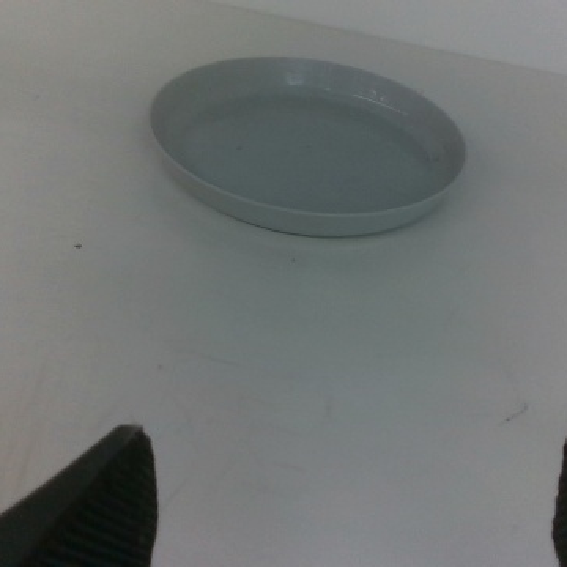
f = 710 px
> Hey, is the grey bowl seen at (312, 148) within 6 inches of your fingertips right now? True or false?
False
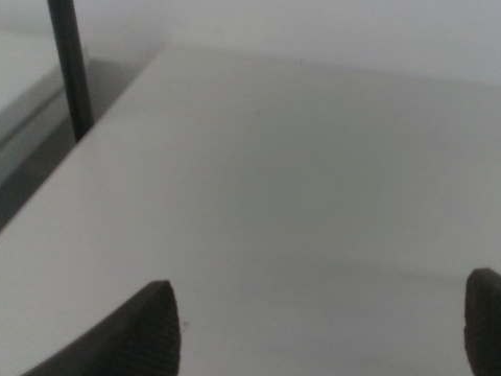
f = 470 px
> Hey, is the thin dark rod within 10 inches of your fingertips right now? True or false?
False
